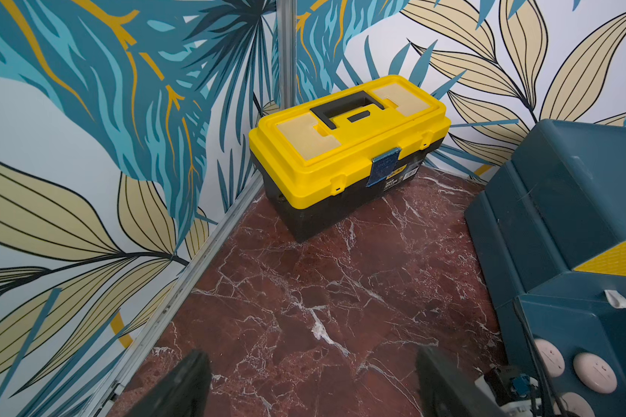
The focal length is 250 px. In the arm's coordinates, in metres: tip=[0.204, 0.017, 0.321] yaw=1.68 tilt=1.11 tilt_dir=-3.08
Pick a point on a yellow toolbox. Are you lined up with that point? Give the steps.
Yellow toolbox: pixel (339, 148)
Spot straight below the gripper: (289, 399)
Error right in the picture ≈ 0.054 m
Error up in the picture ≈ 0.290 m
Picture right, in the arm's axes = (cos(yaw), sin(yaw)) = (cos(1.68), sin(1.68)) = (-0.109, 0.994)
Picture up, in the arm's axes = (-sin(yaw), cos(yaw)) = (-0.994, -0.109)
Move = error right × picture right + error up × picture up = 0.054 × (-0.109, 0.994) + 0.290 × (-0.994, -0.109) = (-0.294, 0.022) m
Target = tip + move = (0.204, 0.017) + (-0.294, 0.022) = (-0.090, 0.039) m
Length of the move = √((-0.294)² + 0.022²) = 0.295 m
Lined up (within 0.02 m)? 0.295 ≥ 0.02, so no
